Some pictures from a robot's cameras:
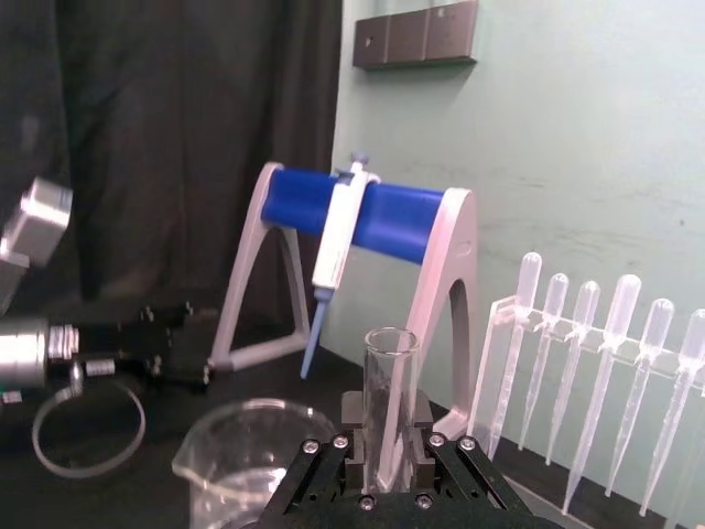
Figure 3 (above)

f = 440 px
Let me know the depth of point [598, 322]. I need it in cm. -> 67.5 cm.
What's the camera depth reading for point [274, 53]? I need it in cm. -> 85.7 cm.
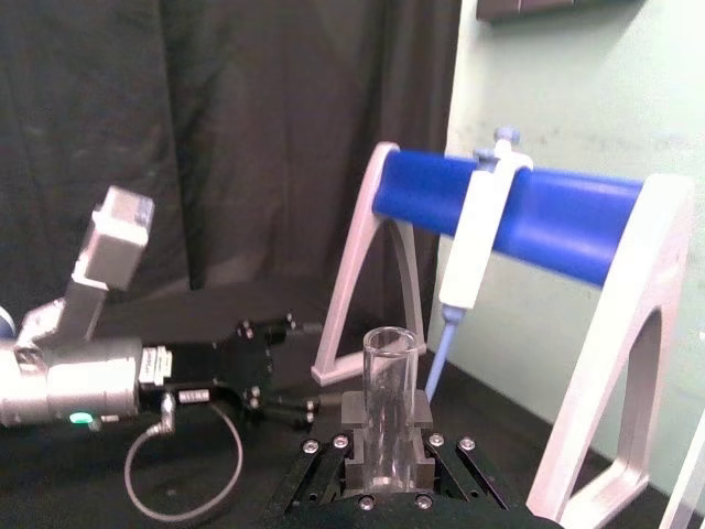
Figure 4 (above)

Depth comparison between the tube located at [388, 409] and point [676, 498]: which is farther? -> Point [676, 498].
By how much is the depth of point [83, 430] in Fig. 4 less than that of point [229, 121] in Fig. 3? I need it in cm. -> 41.9 cm.
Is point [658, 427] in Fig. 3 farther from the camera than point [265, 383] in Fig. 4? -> Yes.
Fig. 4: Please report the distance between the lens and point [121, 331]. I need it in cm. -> 61.9 cm.
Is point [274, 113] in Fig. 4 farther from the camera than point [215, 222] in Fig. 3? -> No.
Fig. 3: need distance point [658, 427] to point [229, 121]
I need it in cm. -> 89.2 cm.
